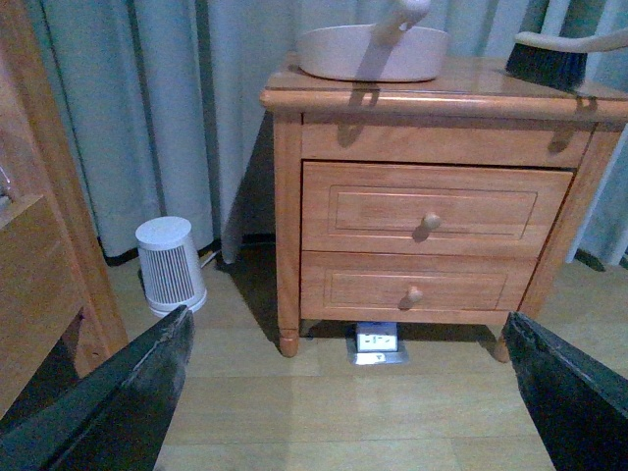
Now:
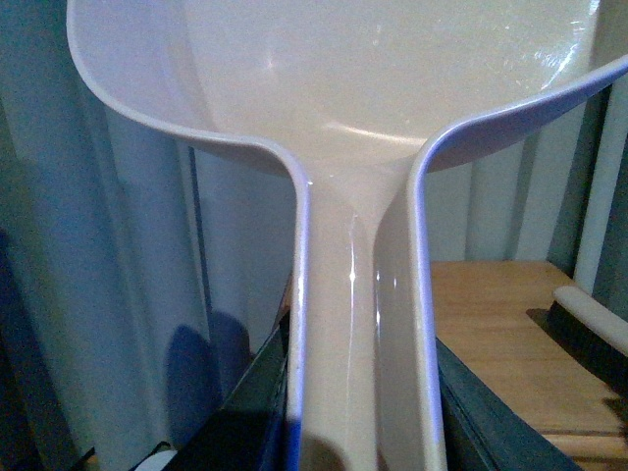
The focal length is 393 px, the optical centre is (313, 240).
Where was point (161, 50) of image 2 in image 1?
out of view
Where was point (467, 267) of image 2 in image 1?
hidden
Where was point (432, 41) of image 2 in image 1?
out of view
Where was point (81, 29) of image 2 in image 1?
out of view
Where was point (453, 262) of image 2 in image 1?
hidden
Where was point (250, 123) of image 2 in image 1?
out of view
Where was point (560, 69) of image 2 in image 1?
out of view
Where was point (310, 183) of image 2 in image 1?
out of view
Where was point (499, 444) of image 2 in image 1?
on the gripper
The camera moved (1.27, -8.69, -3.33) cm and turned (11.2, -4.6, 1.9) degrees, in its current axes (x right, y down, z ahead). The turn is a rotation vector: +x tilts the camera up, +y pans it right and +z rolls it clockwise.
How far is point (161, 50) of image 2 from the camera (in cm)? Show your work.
Match in image 1: out of view, so can't triangulate
Estimated depth: about 18.5 cm
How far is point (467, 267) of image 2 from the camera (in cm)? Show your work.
Match in image 1: hidden, so can't triangulate
Estimated depth: about 74.3 cm
